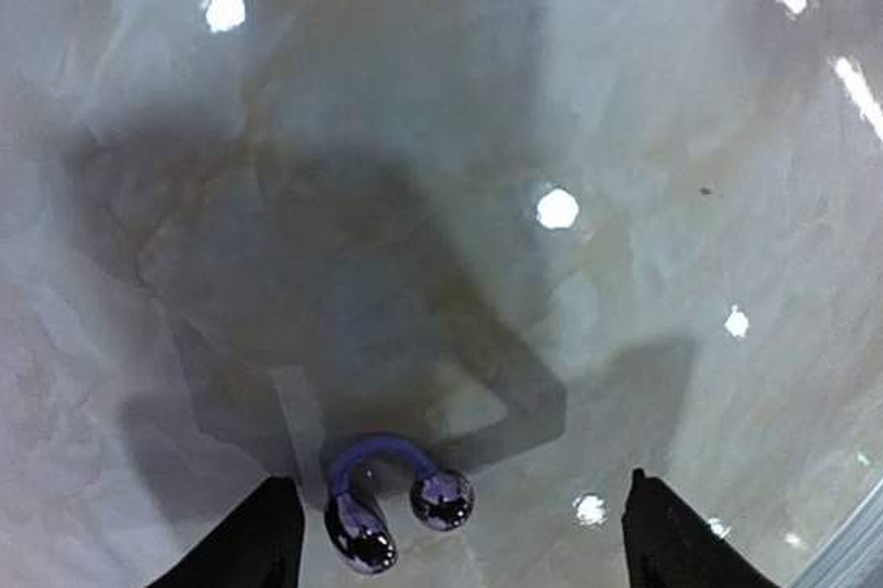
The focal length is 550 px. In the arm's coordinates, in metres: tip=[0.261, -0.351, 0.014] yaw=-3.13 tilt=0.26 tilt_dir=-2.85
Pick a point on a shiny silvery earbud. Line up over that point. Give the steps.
Shiny silvery earbud: at (441, 493)
Where the gripper would land: (454, 487)
Offset right in the picture: about -0.002 m
Offset up in the picture: about -0.001 m
Picture right, in the arm's axes = (cos(yaw), sin(yaw)) = (cos(-3.13), sin(-3.13)) = (-1.000, -0.012)
Picture up, in the arm's axes = (-sin(yaw), cos(yaw)) = (0.012, -1.000)
Move = offset right * picture right + offset up * picture up = -0.002 * (-1.000, -0.012) + (-0.001) * (0.012, -1.000) = (0.002, 0.001) m
Target = tip + move = (0.261, -0.351) + (0.002, 0.001) = (0.263, -0.350) m
Length of the move = sqrt(0.002^2 + 0.001^2) = 0.002 m
Lined up before the move (within 0.02 m)? 0.002 < 0.02, so yes
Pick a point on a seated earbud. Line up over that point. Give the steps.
Seated earbud: at (355, 525)
Where the gripper would land: (454, 487)
Offset right in the picture: about -0.020 m
Offset up in the picture: about -0.002 m
Picture right, in the arm's axes = (cos(yaw), sin(yaw)) = (cos(-3.13), sin(-3.13)) = (-1.000, -0.012)
Picture up, in the arm's axes = (-sin(yaw), cos(yaw)) = (0.012, -1.000)
Move = offset right * picture right + offset up * picture up = -0.020 * (-1.000, -0.012) + (-0.002) * (0.012, -1.000) = (0.020, 0.002) m
Target = tip + move = (0.261, -0.351) + (0.020, 0.002) = (0.281, -0.349) m
Length of the move = sqrt(0.020^2 + 0.002^2) = 0.02010 m
Lined up before the move (within 0.02 m)? 0.02010 >= 0.02, so no
